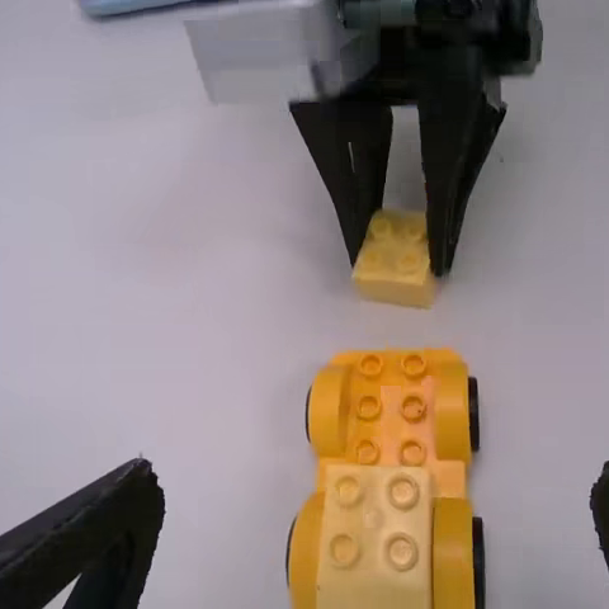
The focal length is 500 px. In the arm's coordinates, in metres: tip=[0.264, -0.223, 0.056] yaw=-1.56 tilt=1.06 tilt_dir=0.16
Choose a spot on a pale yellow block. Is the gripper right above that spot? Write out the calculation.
Pale yellow block: at (376, 527)
Going straight down, the gripper lands at: (421, 533)
Error right in the image: about -0.013 m
Error up in the image: about 0.002 m
Image right, in the arm's axes = (cos(yaw), sin(yaw)) = (cos(-1.56), sin(-1.56)) = (0.011, -1.000)
Image up, in the arm's axes = (-sin(yaw), cos(yaw)) = (1.000, 0.011)
Move = error right * image right + error up * image up = -0.013 * (0.011, -1.000) + 0.002 * (1.000, 0.011) = (0.002, 0.013) m
Goal = tip + move = (0.264, -0.223) + (0.002, 0.013) = (0.266, -0.210) m
Distance to move = sqrt(0.002^2 + 0.013^2) = 0.013 m
Lined up (within 0.02 m)? 0.013 < 0.02, so yes
